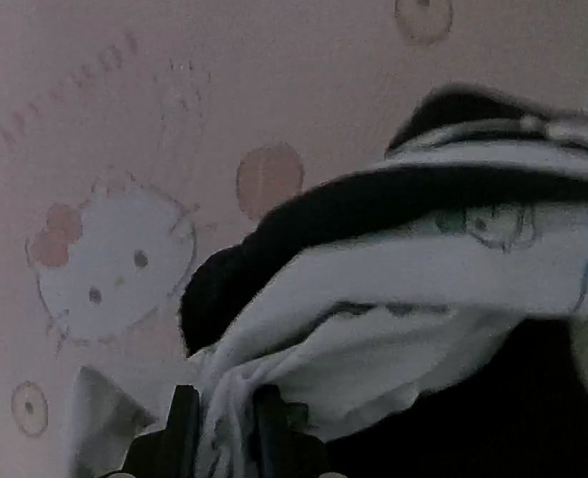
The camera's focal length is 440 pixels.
1. So how far away from us is the pink sheet at (158, 37) in this picture?
36.4 cm
2. How far does the camera sit from the spot at pixel (54, 55)?
35.0 cm
3. The spot at pixel (10, 402) farther than the spot at pixel (273, 328) by?
26.5 cm
4. Along the viewing direction, how far away is the spot at pixel (20, 240)?
37.9 cm
5. How far away does the garment at (430, 288) sit from the point where this was shot?
10.8 cm
6. The spot at pixel (6, 167) — depth?
36.3 cm
